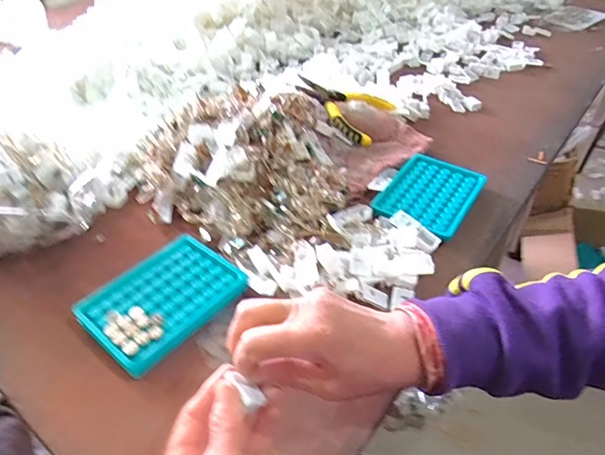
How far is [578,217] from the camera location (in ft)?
4.509

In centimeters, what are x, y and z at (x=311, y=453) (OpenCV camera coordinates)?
(0.6, 16.4, 33.1)

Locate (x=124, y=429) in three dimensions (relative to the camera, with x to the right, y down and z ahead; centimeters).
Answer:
(-13.7, 15.5, 35.0)

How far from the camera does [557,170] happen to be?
134.0cm

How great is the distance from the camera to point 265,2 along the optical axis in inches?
35.90

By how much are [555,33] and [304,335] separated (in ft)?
3.298

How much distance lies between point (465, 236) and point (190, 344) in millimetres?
309

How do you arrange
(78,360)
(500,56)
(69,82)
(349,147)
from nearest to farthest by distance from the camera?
(78,360)
(349,147)
(69,82)
(500,56)

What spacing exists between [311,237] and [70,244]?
271 mm

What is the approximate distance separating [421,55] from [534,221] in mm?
748

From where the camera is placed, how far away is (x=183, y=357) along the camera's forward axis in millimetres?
391

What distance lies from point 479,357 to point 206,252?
276 millimetres

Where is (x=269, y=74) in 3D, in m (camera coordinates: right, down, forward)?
(-0.060, -0.276, 0.818)

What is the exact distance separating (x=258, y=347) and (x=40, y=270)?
0.321 m

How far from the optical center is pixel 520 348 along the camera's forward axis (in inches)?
11.95

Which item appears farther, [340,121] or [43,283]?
[340,121]

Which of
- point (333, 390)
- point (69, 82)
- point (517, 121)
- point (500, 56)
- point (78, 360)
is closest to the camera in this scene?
point (333, 390)

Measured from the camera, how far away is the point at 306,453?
0.331 metres

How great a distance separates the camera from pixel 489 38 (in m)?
0.915

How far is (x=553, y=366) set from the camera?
0.306 meters

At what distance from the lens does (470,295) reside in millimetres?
335

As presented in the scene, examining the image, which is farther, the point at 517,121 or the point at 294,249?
the point at 517,121
